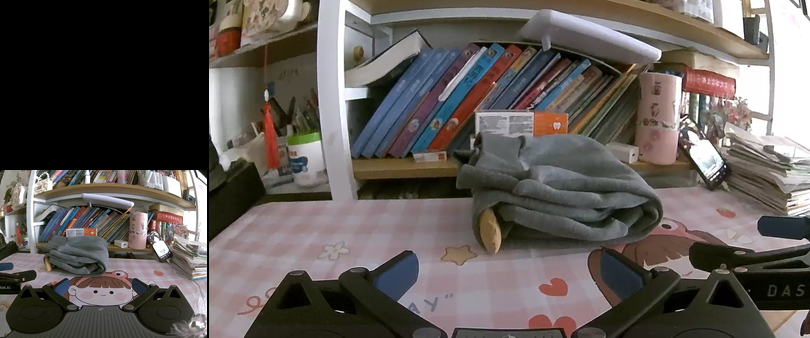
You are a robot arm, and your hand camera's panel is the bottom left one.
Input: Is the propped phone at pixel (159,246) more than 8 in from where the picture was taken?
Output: yes
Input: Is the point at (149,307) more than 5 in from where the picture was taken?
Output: no
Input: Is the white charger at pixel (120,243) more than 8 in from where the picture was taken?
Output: yes
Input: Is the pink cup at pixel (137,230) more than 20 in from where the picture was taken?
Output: no
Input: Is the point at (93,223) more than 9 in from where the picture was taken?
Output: yes
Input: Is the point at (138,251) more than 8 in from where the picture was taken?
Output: yes
